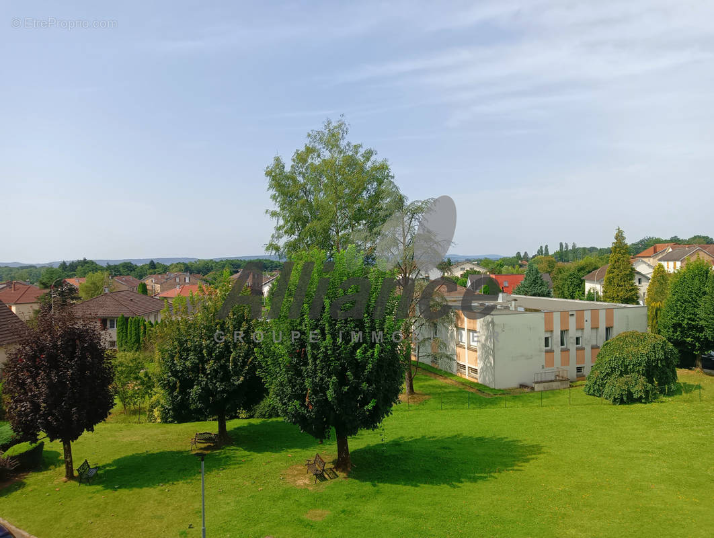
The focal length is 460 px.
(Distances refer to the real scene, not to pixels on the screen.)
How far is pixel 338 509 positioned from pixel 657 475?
1173 cm

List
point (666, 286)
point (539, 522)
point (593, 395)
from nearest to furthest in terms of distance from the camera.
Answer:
point (539, 522)
point (593, 395)
point (666, 286)

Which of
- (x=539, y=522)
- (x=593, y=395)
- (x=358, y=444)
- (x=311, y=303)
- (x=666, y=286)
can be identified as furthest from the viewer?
(x=666, y=286)

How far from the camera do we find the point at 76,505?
15.0m

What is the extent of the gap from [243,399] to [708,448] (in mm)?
19935

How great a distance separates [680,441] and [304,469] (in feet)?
54.8

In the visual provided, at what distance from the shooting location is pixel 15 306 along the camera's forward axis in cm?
7262

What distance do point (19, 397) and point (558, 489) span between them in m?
19.0

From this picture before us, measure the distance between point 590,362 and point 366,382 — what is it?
30301 millimetres

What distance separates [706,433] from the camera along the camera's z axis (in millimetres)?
21578

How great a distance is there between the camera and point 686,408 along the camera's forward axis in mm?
26188

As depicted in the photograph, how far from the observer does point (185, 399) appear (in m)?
19.8

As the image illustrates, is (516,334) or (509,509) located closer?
(509,509)

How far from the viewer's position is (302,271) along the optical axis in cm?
1683

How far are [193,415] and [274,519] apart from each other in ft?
28.7

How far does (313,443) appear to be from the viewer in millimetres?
21297

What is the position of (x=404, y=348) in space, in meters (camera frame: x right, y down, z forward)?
(1.87, 3.12, 18.16)

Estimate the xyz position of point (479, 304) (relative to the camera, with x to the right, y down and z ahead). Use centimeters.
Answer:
(1103, 319, 4159)

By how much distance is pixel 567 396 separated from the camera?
32.4 meters

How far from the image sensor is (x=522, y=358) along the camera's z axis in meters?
35.8

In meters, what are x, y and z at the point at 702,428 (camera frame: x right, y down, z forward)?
(16.77, 7.75, 22.34)

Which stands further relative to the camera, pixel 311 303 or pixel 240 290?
pixel 240 290

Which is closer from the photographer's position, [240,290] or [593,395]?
[240,290]
